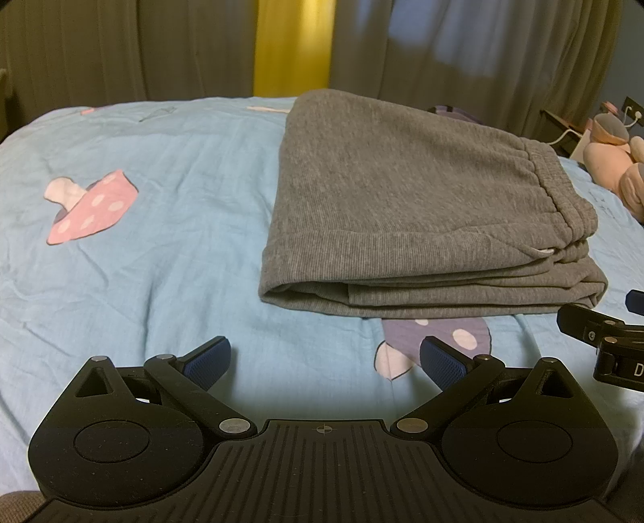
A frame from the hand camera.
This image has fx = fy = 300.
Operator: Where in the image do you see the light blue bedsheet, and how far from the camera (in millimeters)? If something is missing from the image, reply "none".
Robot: column 153, row 248, 192 mm
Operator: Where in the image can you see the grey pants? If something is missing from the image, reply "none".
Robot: column 410, row 209
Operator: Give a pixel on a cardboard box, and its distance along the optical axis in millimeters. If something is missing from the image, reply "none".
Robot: none
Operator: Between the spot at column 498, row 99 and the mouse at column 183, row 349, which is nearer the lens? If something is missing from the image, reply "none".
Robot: none
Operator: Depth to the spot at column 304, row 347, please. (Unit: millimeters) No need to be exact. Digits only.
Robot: 174
